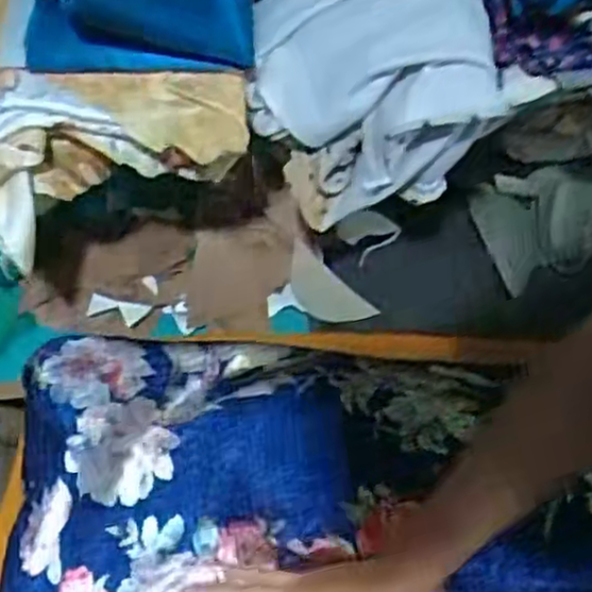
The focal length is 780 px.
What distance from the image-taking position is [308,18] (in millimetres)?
590

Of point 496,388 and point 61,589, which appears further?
point 496,388

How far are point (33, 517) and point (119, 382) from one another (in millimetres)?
110

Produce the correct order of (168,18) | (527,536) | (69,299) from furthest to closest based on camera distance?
(69,299), (168,18), (527,536)

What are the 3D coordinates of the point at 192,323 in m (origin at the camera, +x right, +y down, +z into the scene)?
(-0.110, 0.030, 0.831)

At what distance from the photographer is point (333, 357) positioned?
24.88 inches

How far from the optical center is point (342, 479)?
56.7 centimetres

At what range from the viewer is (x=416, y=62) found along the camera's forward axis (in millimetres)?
564

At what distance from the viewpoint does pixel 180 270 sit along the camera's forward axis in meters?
0.857

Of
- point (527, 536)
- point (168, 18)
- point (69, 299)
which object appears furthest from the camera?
point (69, 299)

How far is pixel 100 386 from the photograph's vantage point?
56.9 centimetres

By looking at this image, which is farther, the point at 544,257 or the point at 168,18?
the point at 544,257

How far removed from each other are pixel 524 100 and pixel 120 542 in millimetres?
474

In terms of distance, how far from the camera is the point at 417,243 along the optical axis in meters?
0.881

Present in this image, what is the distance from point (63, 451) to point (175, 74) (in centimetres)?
28.9

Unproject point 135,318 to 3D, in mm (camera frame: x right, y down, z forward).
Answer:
(-164, 23, 796)

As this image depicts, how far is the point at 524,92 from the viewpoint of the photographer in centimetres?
65.7

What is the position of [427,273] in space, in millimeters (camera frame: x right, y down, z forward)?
(142, -24, 855)

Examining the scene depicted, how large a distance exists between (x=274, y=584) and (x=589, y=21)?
1.560ft

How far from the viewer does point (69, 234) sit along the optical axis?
2.872 ft

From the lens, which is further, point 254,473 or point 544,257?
point 544,257

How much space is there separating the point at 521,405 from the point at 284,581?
21.9 cm

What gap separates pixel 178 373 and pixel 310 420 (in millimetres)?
107
